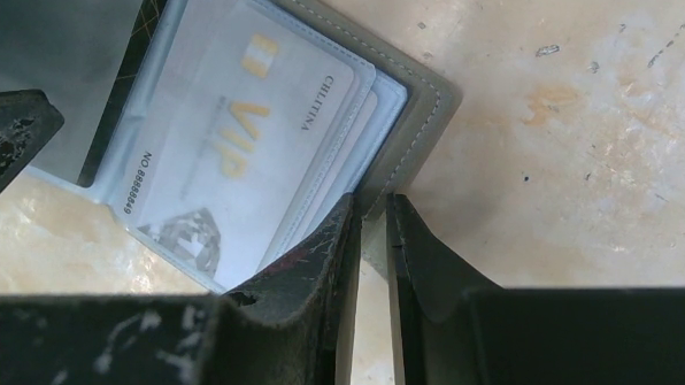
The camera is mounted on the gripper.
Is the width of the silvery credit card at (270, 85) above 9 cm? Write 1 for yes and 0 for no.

0

